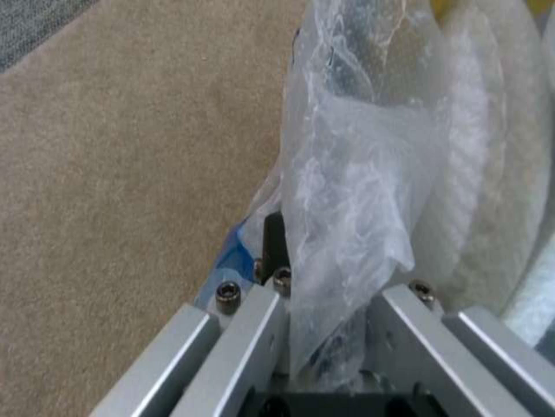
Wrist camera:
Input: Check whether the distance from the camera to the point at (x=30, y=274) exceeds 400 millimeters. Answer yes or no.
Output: No.
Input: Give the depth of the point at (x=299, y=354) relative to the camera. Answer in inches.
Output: It's 3.6 inches away.
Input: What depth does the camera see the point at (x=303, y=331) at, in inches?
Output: 3.6 inches.
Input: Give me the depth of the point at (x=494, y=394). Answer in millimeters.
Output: Maybe 61 millimeters.
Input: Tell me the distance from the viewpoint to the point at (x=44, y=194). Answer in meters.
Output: Its depth is about 0.297 meters.
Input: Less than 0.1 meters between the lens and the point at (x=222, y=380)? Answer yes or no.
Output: Yes.
